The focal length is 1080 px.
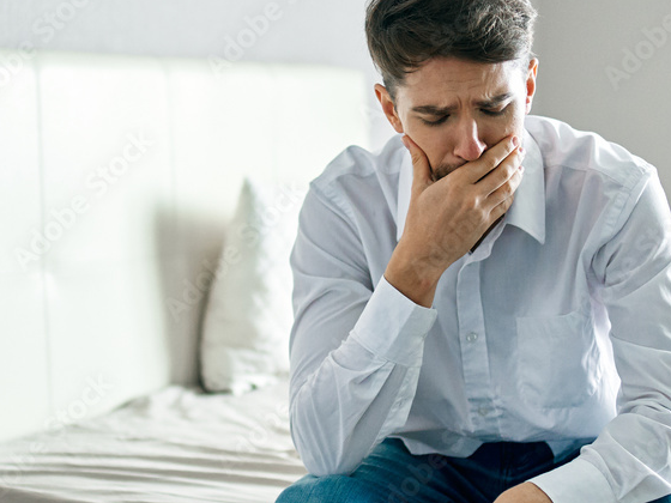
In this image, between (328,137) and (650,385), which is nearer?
(650,385)

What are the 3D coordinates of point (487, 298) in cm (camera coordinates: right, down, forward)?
(19, 6, 135)

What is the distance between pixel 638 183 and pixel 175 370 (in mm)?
1215

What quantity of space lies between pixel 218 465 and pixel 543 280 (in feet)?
2.05

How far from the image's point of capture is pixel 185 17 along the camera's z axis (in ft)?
7.72

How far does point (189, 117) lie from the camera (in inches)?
88.2

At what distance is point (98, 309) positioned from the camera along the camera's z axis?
2.00 meters

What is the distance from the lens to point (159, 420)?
1941mm

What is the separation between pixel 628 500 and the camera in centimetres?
113

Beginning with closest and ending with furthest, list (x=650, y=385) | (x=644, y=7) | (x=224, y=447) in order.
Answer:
(x=650, y=385), (x=224, y=447), (x=644, y=7)

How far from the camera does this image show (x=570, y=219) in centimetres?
134

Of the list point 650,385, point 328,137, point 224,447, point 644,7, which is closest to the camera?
point 650,385

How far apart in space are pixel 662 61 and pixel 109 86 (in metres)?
2.20

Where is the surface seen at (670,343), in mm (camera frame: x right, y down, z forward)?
(374, 102, 1207)

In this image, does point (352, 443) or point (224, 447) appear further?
point (224, 447)

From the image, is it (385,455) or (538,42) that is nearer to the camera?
(385,455)

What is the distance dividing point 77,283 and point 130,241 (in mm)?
161

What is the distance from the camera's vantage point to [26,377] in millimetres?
1855

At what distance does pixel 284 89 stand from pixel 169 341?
0.70 meters

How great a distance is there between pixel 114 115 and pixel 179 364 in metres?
0.53

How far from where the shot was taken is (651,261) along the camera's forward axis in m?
1.23

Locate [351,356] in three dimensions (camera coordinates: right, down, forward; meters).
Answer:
(0.02, 0.12, 1.23)

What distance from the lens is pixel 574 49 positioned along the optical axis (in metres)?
3.77
